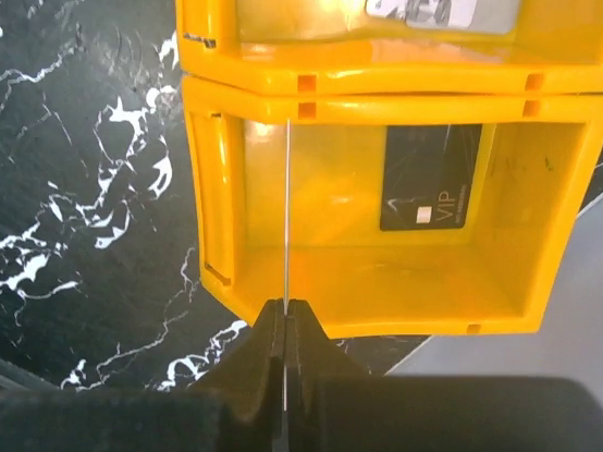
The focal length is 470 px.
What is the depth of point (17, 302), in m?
0.318
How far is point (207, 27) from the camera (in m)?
0.198
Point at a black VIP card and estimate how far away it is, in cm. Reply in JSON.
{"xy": [430, 176], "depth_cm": 27.8}
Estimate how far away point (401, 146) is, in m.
0.268
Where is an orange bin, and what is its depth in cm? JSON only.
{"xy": [376, 291], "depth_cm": 26.1}
